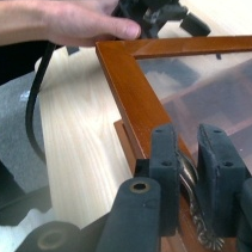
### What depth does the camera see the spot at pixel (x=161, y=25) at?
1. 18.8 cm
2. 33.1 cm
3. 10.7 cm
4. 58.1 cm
2

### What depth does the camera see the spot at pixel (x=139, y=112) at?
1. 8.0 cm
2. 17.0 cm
2

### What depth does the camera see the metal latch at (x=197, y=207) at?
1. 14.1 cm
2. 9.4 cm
2

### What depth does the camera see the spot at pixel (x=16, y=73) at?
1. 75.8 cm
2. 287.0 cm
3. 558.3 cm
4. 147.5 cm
4

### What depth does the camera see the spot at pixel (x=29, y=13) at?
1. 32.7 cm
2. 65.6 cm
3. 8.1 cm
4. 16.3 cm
1

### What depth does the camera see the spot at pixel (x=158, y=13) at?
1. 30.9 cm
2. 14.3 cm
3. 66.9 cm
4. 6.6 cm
1

